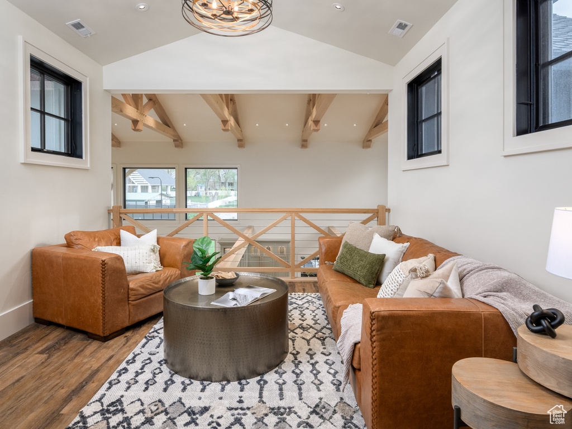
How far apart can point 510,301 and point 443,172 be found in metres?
1.60

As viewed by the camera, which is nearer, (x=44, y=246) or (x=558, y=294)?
(x=558, y=294)

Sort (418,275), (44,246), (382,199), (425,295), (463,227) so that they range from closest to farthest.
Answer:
(425,295)
(418,275)
(463,227)
(44,246)
(382,199)

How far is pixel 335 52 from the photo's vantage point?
13.0 feet

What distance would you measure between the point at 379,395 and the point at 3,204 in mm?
2968

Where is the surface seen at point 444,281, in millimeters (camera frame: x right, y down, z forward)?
(742, 315, 1597)

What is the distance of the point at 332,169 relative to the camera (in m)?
7.81

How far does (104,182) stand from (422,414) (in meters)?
3.96

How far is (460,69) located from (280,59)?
208cm

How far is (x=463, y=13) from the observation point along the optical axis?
252 centimetres

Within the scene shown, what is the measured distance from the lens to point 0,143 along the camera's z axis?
2604mm

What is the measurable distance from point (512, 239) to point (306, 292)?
225cm

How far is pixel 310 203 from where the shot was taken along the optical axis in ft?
25.6

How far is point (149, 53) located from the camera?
3.96 meters

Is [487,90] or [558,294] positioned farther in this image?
[487,90]

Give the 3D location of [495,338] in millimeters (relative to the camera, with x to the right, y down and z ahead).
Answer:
(835, 496, 1361)

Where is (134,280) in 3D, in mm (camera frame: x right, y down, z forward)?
(-1239, 538, 2797)

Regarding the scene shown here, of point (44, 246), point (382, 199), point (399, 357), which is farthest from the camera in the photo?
point (382, 199)

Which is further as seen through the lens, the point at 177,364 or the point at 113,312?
the point at 113,312

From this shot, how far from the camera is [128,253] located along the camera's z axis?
302cm

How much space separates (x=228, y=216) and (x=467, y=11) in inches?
247

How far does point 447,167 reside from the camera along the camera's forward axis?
2797 millimetres

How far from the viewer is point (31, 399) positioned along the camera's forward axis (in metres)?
1.82
